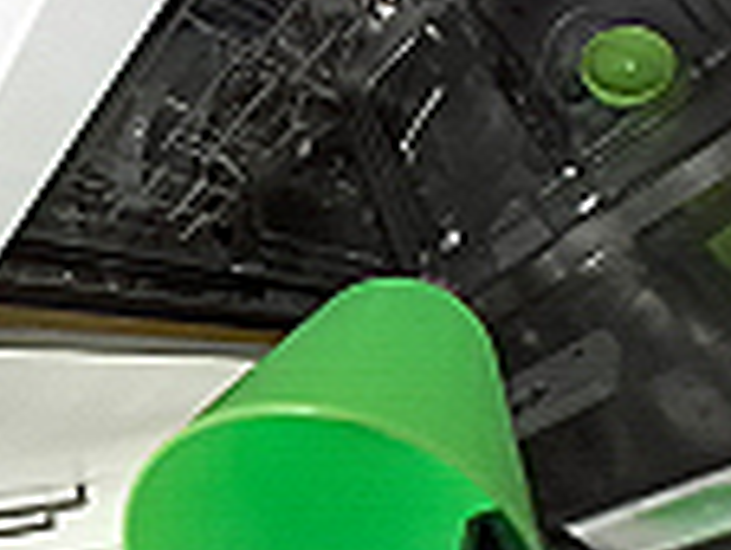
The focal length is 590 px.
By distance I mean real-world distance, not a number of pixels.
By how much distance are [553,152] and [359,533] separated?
0.728 meters

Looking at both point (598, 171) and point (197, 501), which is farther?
point (598, 171)

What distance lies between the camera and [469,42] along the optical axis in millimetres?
804

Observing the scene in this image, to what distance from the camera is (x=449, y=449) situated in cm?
10.8

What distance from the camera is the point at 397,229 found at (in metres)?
0.784

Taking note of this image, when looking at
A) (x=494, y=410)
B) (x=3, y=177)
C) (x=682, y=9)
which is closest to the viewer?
(x=494, y=410)

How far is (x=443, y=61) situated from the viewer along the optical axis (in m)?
0.826

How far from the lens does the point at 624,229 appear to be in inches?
26.33

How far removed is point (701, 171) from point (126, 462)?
0.806 metres

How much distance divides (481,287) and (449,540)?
679 millimetres

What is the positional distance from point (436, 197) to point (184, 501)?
0.758 meters

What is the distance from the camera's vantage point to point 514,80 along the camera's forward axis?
2.565 ft

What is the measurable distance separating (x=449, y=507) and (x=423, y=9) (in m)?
0.717

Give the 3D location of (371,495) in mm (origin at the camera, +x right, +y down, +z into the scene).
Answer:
(2, 61, 162)

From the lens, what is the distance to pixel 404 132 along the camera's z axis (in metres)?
0.874

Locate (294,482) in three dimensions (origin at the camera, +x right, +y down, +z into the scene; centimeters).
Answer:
(-1.9, 5.6, 16.1)

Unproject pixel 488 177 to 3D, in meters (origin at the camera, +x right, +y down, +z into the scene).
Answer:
(0.181, -0.142, 0.844)

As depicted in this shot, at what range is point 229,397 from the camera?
0.422 ft

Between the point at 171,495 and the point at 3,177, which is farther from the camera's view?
the point at 3,177

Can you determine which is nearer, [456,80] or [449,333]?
[449,333]

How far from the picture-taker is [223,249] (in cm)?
70.1

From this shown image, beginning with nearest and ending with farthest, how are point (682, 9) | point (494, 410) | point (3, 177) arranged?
point (494, 410)
point (3, 177)
point (682, 9)

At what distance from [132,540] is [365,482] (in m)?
0.059
